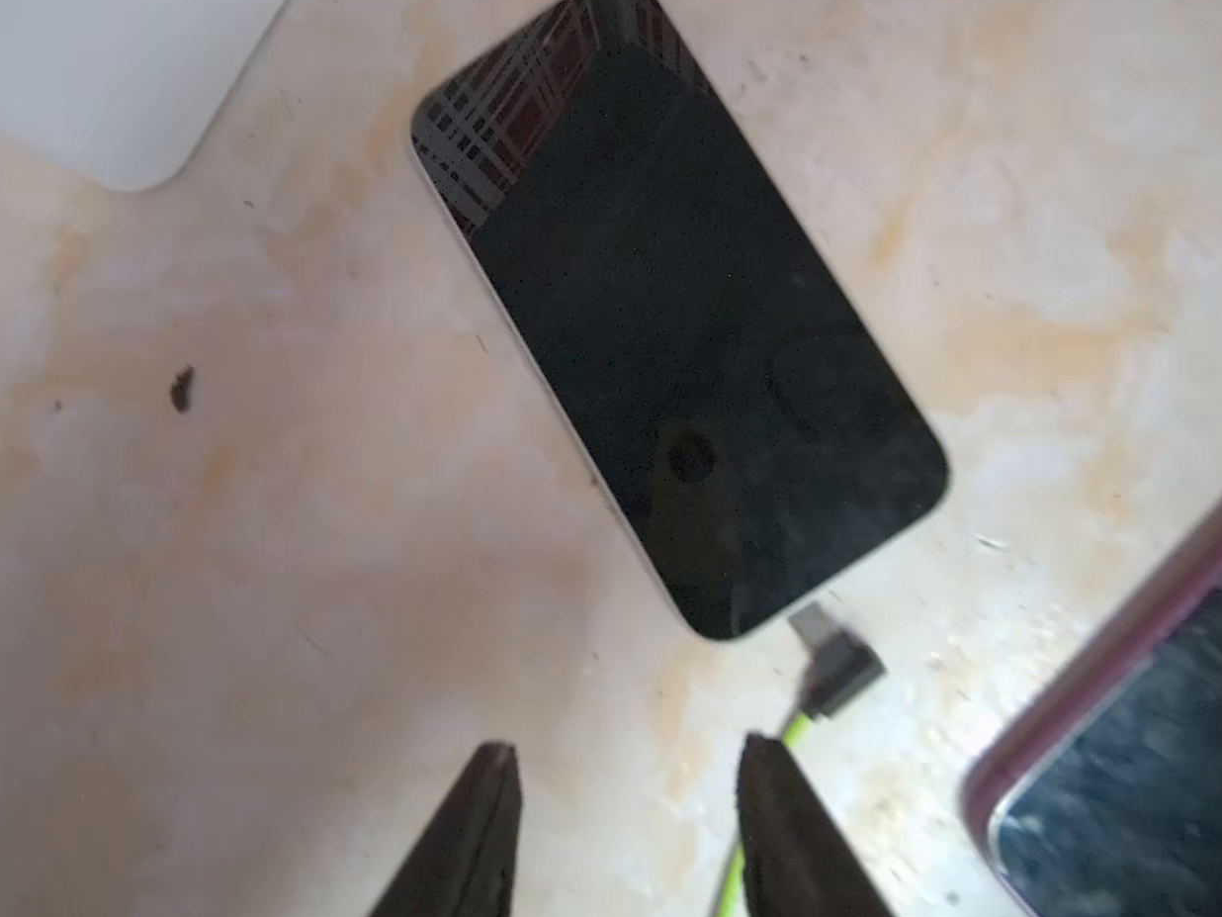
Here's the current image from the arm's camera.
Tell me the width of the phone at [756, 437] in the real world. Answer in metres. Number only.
0.069
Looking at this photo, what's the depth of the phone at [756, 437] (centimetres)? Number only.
15.4
